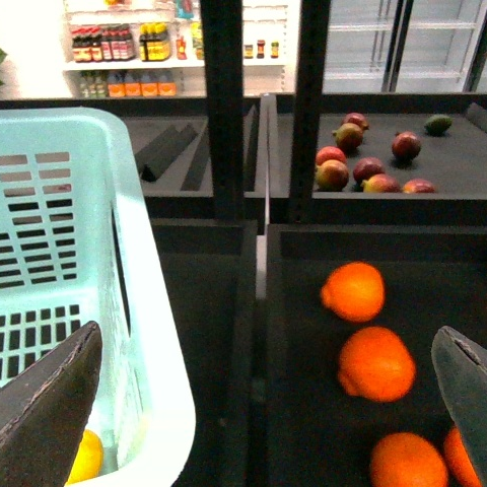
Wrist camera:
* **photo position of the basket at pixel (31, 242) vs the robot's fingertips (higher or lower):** higher
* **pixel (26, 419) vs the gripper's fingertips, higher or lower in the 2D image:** lower
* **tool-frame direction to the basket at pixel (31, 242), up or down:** down
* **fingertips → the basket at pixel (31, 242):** 32.9cm
